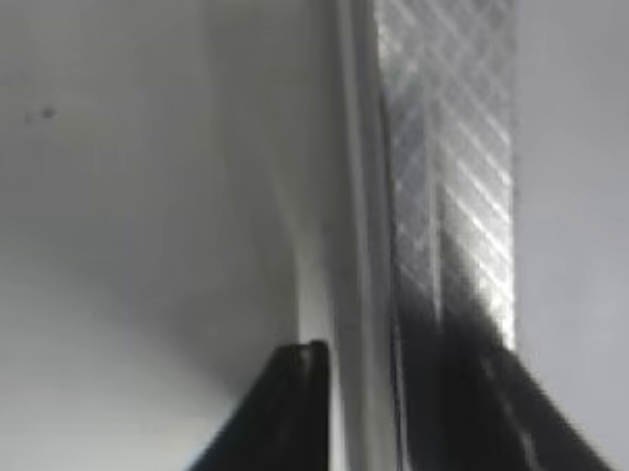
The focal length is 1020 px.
distance from camera to the spot at (592,46) = 11.4 centimetres
the spot at (544,357) z distance from camera = 13.1 centimetres
the spot at (94,295) observed depth = 12.6 centimetres
the spot at (129,469) depth from viewpoint = 13.7 centimetres
the spot at (418,418) distance from lens = 11.6 centimetres
viewer distance to the spot at (571,287) = 12.7 centimetres
the spot at (270,351) depth from viewpoint = 12.8 centimetres
